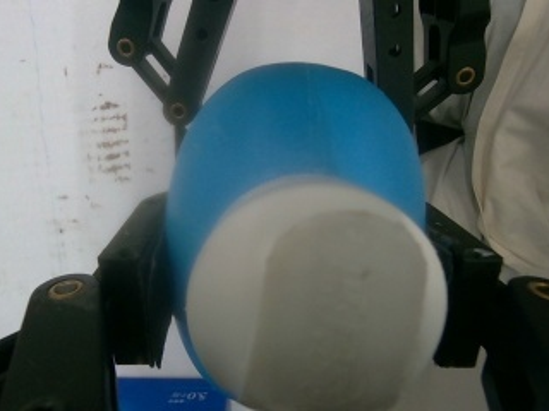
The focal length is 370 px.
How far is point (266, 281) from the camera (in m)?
0.062
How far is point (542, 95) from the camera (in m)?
0.379
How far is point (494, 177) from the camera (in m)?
0.421
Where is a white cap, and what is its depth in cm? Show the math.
Position in the image: (316, 307)
Edges: (187, 293), (445, 293)
Size in the image = 445 − 187 = 258 px
True size ≈ 4.5 cm
Depth = focal length × true size / size in the image = 370 × 4.5 / 258 = 6.5 cm
